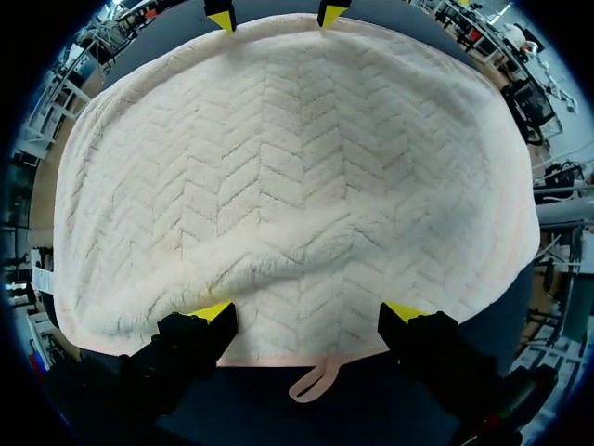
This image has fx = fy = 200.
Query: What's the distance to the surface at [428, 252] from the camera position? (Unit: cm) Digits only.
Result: 11.4
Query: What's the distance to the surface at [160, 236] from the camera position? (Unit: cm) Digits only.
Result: 10.0
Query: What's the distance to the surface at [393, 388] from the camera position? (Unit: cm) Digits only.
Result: 10.7
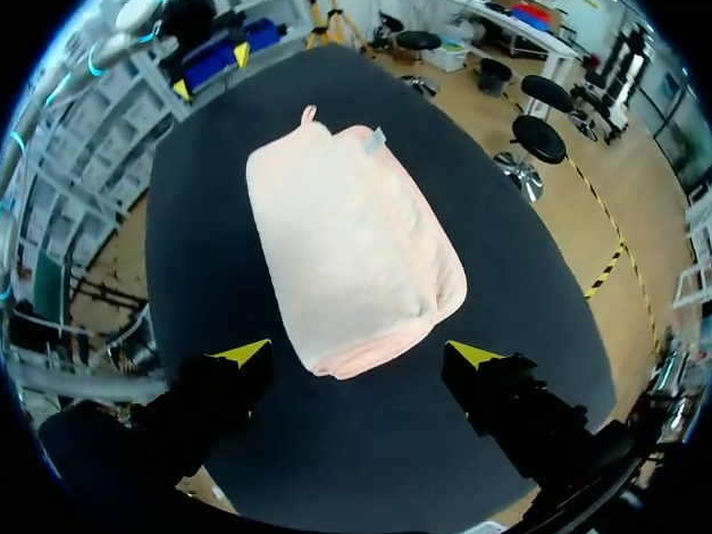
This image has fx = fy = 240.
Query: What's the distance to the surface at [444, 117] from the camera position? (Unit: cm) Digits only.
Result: 36.2
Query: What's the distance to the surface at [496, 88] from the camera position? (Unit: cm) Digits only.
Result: 112.9
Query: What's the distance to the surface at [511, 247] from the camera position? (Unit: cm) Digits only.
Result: 28.1
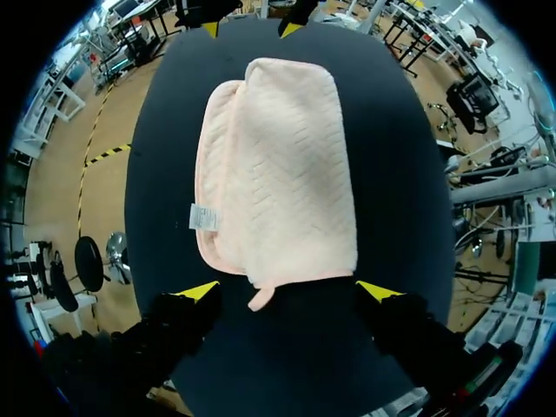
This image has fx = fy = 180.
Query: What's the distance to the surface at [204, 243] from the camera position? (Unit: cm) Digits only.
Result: 22.4
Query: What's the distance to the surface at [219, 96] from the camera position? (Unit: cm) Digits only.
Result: 24.6
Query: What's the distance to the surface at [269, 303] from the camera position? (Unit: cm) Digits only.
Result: 24.4
